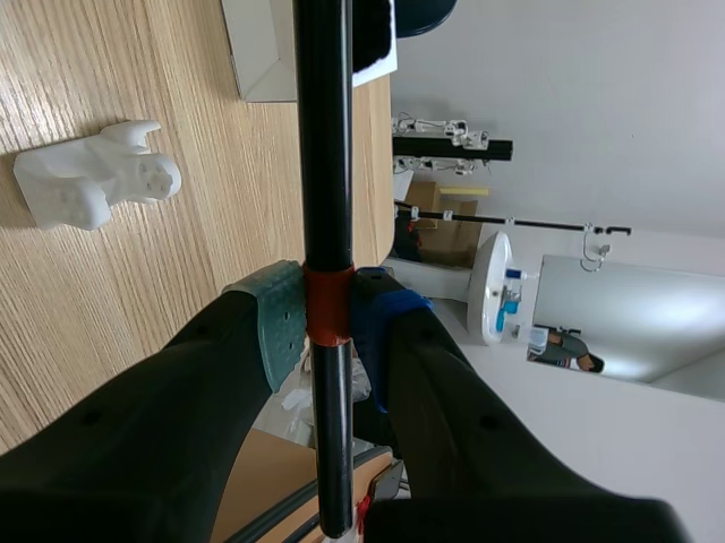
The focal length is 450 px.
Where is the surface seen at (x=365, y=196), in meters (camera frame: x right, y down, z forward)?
(-0.005, -0.098, 0.602)

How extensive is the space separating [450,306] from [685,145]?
50.72 inches

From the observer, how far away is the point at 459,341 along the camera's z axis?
2393 mm

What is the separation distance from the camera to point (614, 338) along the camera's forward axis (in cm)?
217.4

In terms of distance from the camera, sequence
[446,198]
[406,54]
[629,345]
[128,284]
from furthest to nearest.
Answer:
[446,198] > [629,345] > [406,54] > [128,284]

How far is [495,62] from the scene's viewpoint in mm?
1571

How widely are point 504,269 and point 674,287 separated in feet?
2.671

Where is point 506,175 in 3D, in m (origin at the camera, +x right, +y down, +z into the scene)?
(0.675, -0.456, 2.173)

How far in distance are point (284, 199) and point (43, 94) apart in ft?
0.742

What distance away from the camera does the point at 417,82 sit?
176.4 centimetres

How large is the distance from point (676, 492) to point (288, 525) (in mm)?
2047

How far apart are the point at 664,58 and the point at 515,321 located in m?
1.351

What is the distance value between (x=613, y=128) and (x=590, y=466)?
1475mm

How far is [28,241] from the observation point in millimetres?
228

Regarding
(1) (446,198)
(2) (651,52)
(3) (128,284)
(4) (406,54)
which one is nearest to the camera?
(3) (128,284)

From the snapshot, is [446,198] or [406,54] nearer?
[406,54]

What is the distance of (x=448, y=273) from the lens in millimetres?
2300

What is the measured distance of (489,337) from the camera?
223.8cm

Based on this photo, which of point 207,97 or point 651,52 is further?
point 651,52

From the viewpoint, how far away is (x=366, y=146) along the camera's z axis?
0.582m

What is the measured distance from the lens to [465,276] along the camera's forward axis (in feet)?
7.423

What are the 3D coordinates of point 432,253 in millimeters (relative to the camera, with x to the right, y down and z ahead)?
(355, -83, 2516)
